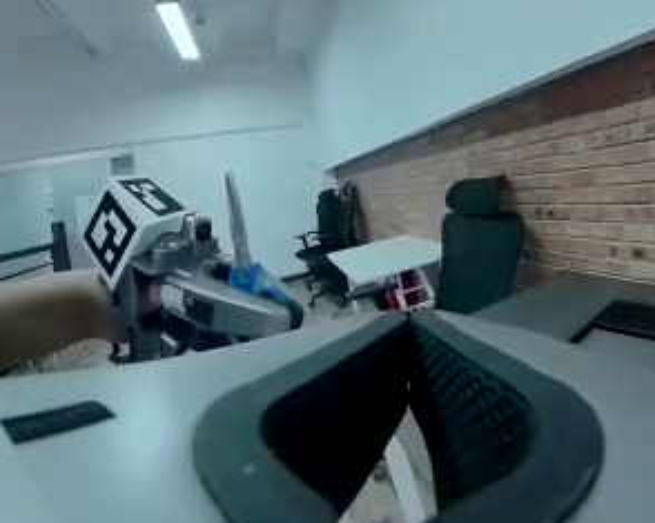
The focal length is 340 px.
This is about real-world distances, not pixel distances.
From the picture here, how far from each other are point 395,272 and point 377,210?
1.43 m

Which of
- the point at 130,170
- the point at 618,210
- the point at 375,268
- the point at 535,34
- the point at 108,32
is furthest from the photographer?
the point at 130,170

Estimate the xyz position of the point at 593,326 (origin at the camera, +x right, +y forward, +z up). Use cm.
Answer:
(51.6, 56.9, -16.9)

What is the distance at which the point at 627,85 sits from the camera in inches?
22.09

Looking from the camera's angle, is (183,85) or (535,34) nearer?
(535,34)

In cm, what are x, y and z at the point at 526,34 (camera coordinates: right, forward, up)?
(56.3, 69.2, 63.1)

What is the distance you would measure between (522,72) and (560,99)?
0.556 feet

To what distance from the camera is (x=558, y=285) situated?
0.93m

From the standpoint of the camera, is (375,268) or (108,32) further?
(108,32)

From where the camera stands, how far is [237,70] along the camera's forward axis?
12.714 ft

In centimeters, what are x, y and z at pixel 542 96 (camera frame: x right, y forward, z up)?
(70.7, 86.1, 51.5)

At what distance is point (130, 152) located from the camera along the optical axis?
156.43 inches

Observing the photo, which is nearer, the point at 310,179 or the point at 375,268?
the point at 375,268

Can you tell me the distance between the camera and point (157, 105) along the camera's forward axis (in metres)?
3.87

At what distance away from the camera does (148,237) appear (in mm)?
270

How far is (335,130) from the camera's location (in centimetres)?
319.3

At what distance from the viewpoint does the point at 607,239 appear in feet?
2.65

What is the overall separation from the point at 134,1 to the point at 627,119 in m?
4.14

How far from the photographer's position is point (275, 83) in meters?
3.96

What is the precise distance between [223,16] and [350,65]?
1769 millimetres

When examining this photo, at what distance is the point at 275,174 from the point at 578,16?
13.067ft

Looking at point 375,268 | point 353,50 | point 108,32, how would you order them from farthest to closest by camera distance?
1. point 108,32
2. point 353,50
3. point 375,268

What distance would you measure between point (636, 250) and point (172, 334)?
1.06 metres
